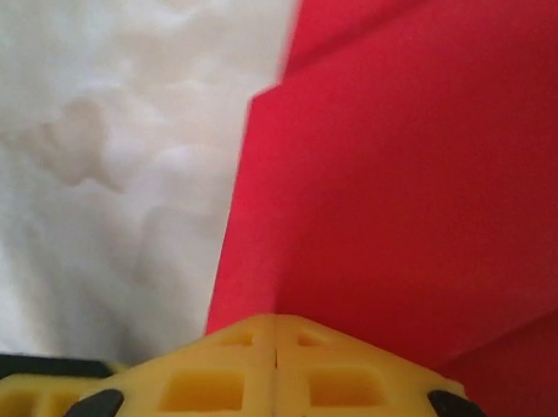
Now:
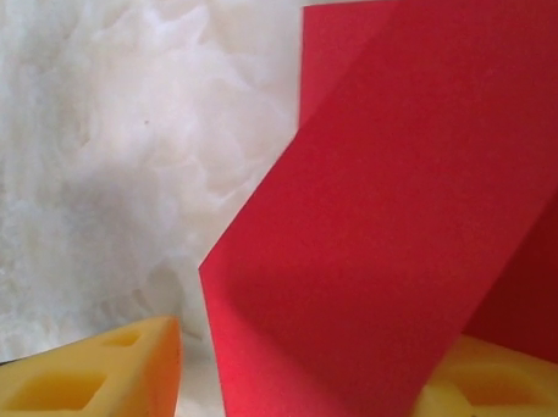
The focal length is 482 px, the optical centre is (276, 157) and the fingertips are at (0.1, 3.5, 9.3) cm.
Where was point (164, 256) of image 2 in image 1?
[86, 86]
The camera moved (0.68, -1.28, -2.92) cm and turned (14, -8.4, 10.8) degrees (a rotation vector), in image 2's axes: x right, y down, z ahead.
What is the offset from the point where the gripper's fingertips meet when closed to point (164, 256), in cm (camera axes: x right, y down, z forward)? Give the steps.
In image 1: (86, 86)
Lens distortion: small
Without the rotation = (86, 86) rotated by (-14, 8.4, -10.8) degrees = (165, 233)
Shift in y = 233 - 256 = -23 px
Pixels from centre = 233 - 157 = 76 px
Depth = (focal length * move down - pixels from centre * move ahead) / shift = (482 * (-1.28) - 76 * (-2.92)) / (-23) = (-616.96 - (-221.92)) / (-23) = -395.04 / (-23) = 17.2 cm
Right of the camera = (x - centre x) * depth / focal length = (164 - 276) * 17.2 / 482 = -4.0 cm
Down from the camera = (y - centre y) * depth / focal length = (256 - 157) * 17.2 / 482 = 3.5 cm
From the fingertips = (right, down, depth) - fingertips = (-4.0, 3.5, 17.2) - (0.1, 3.5, 9.3) = (-4.1, 0.0, 7.9) cm
Between the fingers? no
